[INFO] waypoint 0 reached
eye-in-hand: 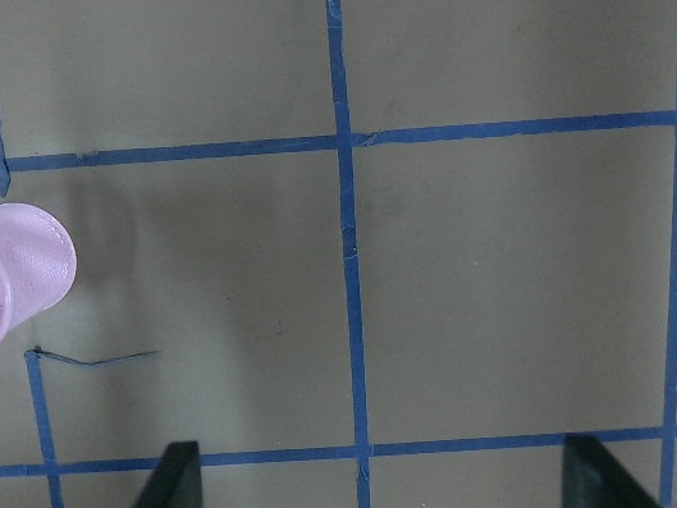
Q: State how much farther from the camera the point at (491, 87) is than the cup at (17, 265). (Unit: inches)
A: My estimate is 2.2 inches.
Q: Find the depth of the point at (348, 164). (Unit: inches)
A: That's 16.7 inches.
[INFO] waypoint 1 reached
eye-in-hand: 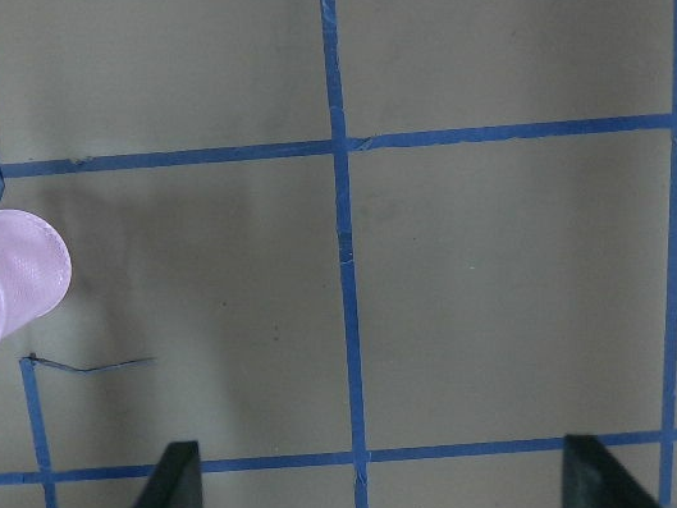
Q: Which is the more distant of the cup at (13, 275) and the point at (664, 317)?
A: The point at (664, 317) is deeper.
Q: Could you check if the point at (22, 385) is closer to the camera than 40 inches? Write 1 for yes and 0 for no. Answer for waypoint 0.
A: 1
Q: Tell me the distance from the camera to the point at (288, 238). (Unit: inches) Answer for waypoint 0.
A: Depth: 17.1 inches.
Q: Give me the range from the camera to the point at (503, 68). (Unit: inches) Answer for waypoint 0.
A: 16.1 inches, roughly.
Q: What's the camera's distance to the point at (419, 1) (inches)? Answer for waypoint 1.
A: Close to 15.7 inches.
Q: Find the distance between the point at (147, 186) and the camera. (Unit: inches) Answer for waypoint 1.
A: The depth is 16.7 inches.
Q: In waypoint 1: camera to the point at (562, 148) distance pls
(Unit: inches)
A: Its depth is about 16.5 inches.
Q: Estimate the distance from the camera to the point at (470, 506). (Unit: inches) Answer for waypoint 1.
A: About 18.8 inches from the camera.
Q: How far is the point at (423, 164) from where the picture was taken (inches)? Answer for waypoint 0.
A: Maybe 16.7 inches.
